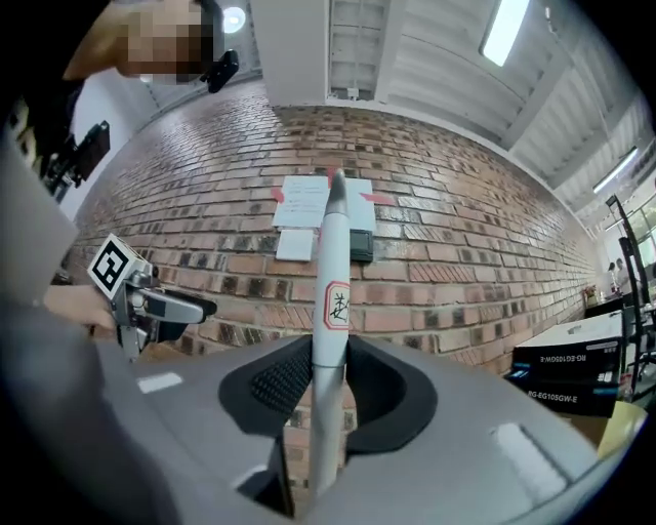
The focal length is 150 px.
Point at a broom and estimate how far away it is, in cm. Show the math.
Pixel: (330, 277)
Edges: (313, 335), (348, 337)
Apparent span = sqrt((348 - 313)**2 + (337 - 335)**2) = 35 px
Real span ~ 2.3 cm
Distance from the camera = focal length * real span / apparent span = 150 * 2.3 / 35 = 9.9 cm
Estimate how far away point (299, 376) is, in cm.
8.7
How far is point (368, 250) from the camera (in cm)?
38.0
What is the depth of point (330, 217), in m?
0.115
